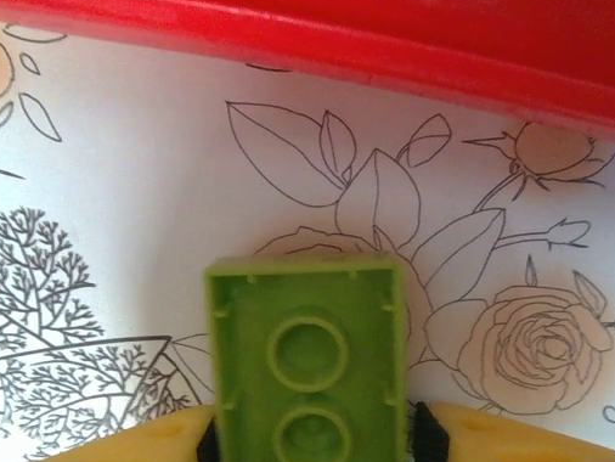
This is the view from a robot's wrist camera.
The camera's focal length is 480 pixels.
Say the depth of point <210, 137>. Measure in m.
0.086 m
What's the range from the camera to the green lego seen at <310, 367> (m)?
0.082 m
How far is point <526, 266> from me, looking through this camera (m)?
0.086 m
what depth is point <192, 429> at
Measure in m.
0.078 m
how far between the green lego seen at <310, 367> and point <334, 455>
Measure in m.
0.016 m
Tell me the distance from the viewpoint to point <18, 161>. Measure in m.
0.089 m
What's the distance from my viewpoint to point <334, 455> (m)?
0.082 m
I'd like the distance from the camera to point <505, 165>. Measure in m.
0.084 m
